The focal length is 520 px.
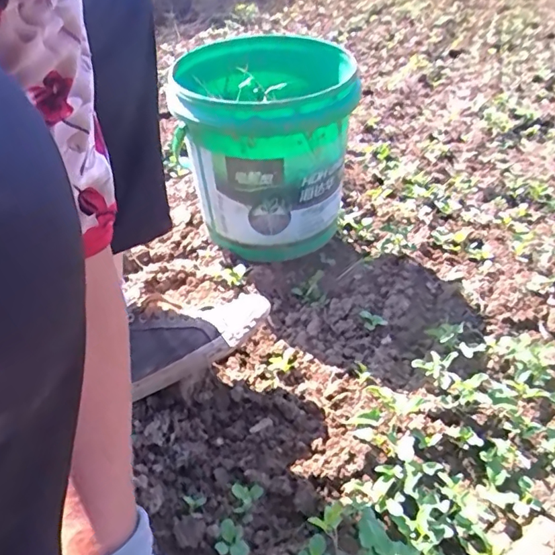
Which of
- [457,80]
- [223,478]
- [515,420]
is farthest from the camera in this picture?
[457,80]

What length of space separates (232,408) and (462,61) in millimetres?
1837

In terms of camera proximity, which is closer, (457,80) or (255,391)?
(255,391)

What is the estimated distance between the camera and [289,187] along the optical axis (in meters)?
0.696

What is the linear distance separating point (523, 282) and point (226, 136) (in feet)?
1.505

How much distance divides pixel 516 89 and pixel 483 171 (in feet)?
2.002

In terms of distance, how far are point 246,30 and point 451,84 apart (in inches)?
41.07

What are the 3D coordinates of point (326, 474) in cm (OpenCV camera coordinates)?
(4.6, 18.6, 49.0)

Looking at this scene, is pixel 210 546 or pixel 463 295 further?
pixel 463 295

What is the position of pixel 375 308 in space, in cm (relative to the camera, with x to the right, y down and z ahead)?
(13.4, 4.2, 70.9)

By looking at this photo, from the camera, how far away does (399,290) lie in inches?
29.11

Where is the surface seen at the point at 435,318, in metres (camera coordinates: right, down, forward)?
(0.211, 0.055, 0.696)

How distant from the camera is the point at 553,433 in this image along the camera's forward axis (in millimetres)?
547

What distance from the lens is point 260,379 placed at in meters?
0.608

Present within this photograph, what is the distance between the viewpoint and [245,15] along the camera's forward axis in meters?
2.280

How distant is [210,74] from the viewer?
823 millimetres

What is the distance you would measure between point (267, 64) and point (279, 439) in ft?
1.874

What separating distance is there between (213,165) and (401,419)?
397 mm

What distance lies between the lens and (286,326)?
2.251ft

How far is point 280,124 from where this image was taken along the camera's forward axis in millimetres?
633

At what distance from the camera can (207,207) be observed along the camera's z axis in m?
0.772

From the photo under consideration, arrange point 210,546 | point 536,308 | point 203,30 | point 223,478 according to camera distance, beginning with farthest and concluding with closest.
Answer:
point 203,30 > point 536,308 > point 223,478 > point 210,546

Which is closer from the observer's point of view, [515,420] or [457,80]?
[515,420]
